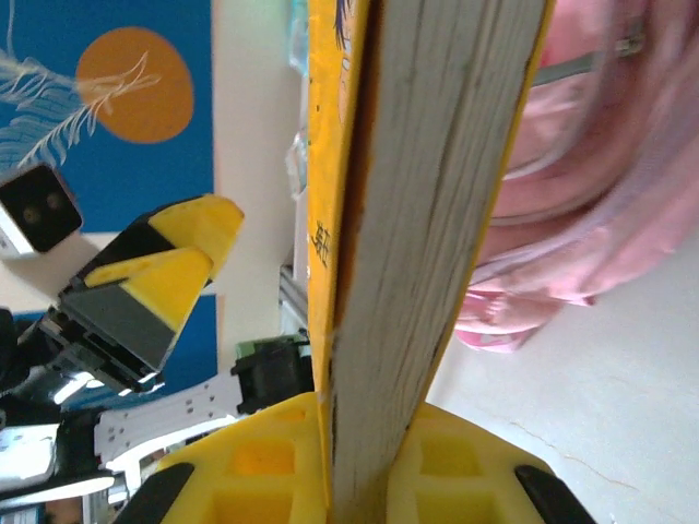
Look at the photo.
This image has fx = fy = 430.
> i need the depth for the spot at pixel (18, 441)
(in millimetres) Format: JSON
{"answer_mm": 323}
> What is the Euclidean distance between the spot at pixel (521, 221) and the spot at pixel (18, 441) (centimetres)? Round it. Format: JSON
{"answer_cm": 39}
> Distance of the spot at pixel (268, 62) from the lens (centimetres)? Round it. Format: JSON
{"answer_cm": 71}
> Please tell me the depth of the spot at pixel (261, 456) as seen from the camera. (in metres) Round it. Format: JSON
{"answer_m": 0.07}
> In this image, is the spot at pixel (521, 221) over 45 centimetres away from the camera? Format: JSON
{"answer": false}
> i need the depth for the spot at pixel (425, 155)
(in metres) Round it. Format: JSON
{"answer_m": 0.05}
